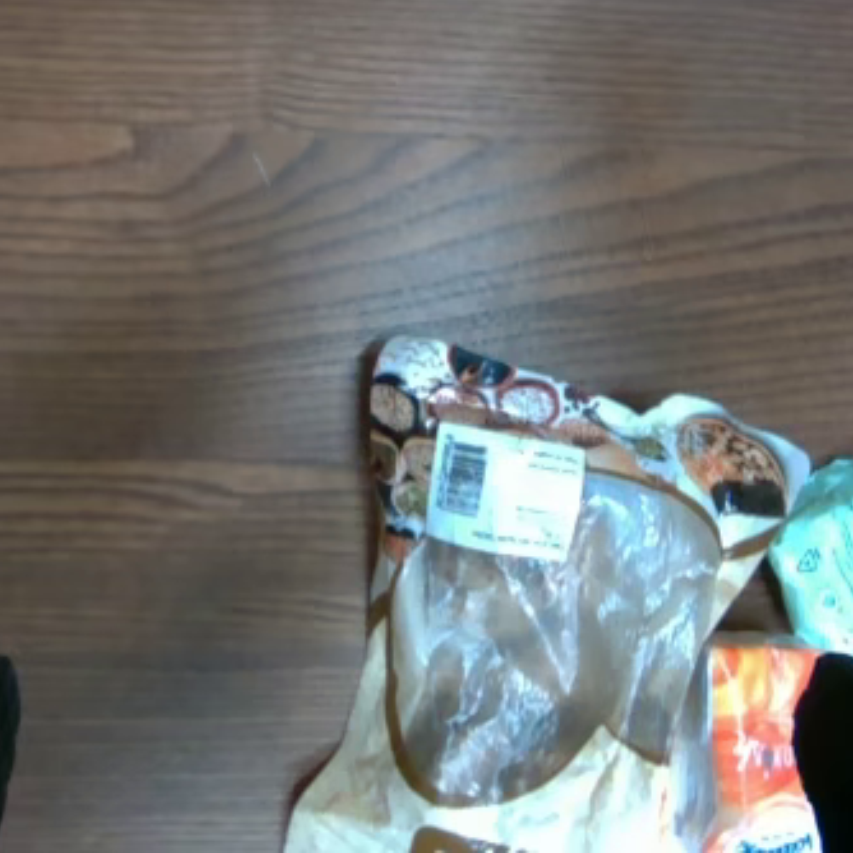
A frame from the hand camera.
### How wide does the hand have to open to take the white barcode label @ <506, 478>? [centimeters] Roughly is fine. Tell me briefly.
Probably around 5 cm.

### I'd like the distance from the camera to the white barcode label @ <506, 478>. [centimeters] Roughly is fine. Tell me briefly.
Maybe 27 cm.

